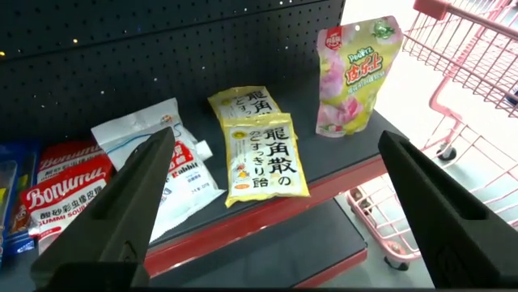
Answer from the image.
- the yellow-green packet at (263, 161) width: 124 mm.
- the pink shopping cart depth (from camera): 467 mm.
